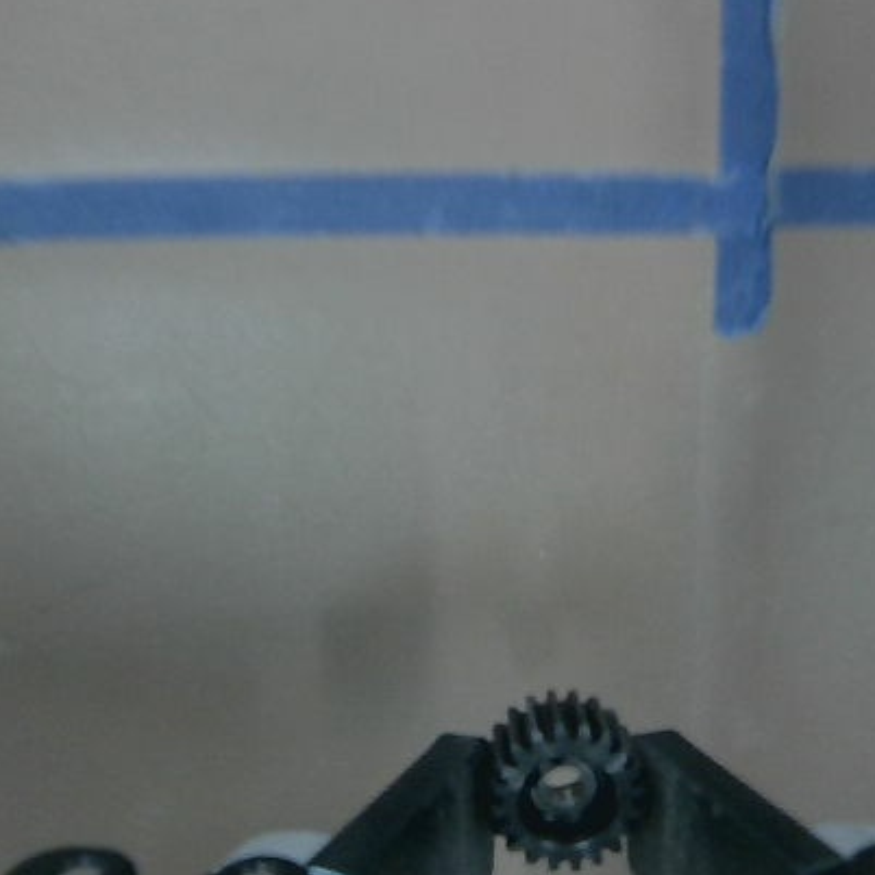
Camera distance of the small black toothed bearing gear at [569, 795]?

5.6 in

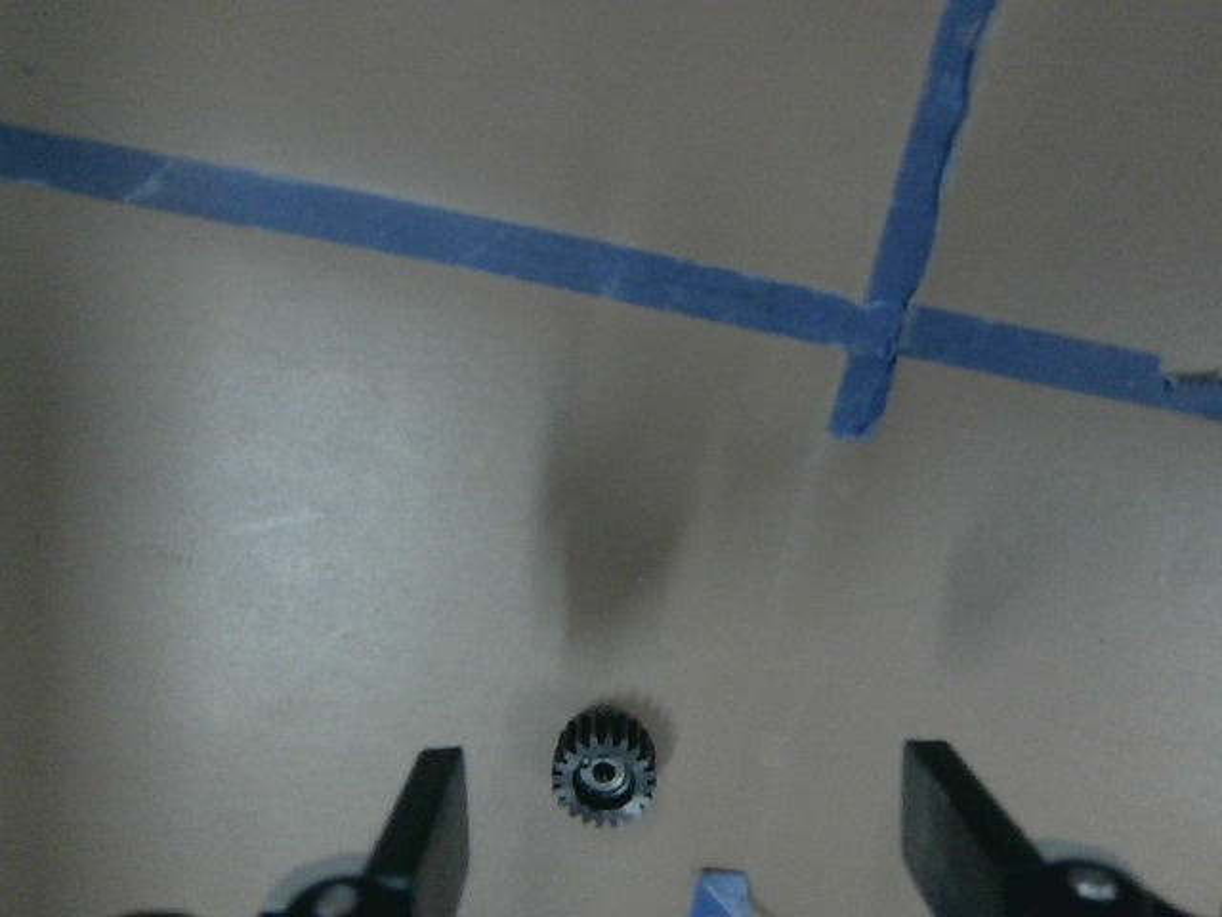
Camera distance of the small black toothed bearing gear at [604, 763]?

7.3 in

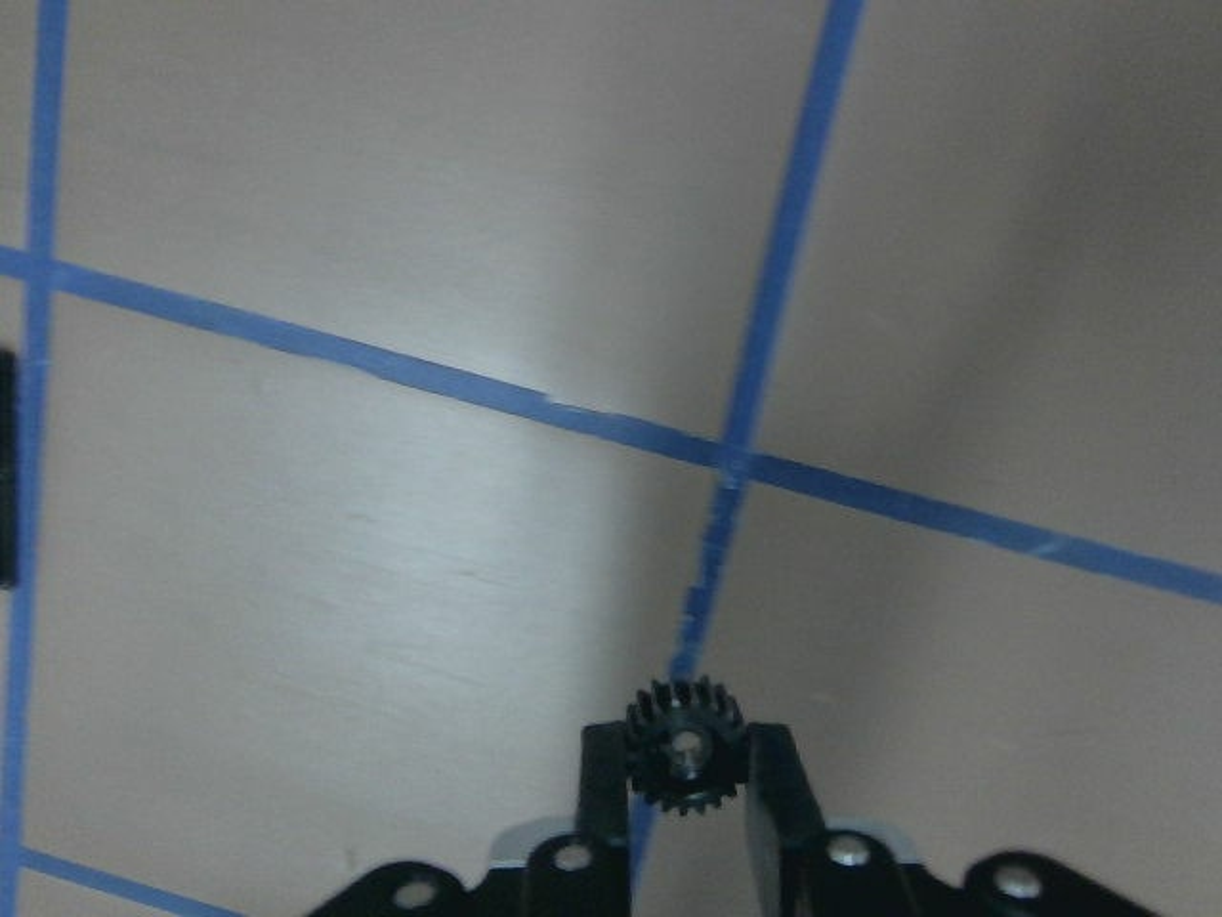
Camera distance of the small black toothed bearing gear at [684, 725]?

5.9 in

